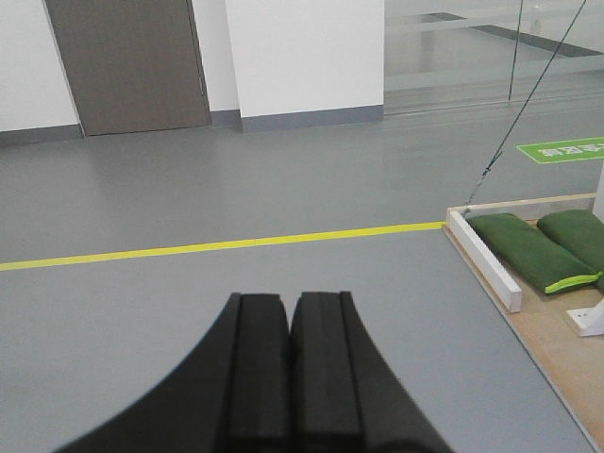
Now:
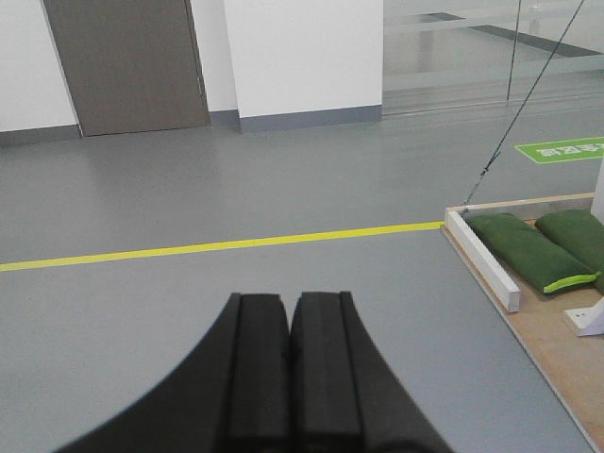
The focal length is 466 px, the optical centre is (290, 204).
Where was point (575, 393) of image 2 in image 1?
[576, 393]
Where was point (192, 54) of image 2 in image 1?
[193, 54]
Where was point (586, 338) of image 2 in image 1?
[587, 338]
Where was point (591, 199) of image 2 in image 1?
[592, 199]
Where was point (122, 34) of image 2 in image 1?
[123, 34]
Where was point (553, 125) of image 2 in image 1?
[555, 126]
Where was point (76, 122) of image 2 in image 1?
[78, 121]
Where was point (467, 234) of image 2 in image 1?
[469, 234]
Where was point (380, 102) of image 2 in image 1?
[382, 102]
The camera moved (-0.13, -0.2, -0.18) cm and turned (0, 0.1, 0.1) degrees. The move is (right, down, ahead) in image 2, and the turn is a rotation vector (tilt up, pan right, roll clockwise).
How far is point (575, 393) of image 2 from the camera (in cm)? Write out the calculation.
In image 1: (576, 393)
Lens distortion: small
With the camera's turn undone = (576, 393) rotated by (0, -0.1, -0.1) degrees = (575, 392)
Parallax in y = 392 − 393 = -1 px, too small to triangulate
Depth ≈ 109.7 cm
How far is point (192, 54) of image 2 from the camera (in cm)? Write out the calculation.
In image 1: (193, 54)
Lens distortion: small
With the camera's turn undone = (193, 54) rotated by (0, -0.1, -0.1) degrees = (192, 54)
Parallax in x = 192 − 192 = 0 px, too small to triangulate
Depth ≈ 310.7 cm
